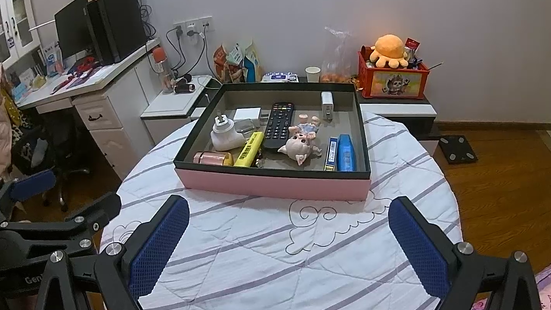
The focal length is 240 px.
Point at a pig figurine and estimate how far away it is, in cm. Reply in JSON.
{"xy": [299, 147], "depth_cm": 36.2}
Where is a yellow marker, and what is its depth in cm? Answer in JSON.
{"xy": [247, 156], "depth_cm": 36.7}
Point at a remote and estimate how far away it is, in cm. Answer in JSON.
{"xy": [277, 133], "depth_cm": 41.2}
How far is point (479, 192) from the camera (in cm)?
101.9
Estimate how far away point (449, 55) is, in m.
1.12
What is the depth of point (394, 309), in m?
0.19
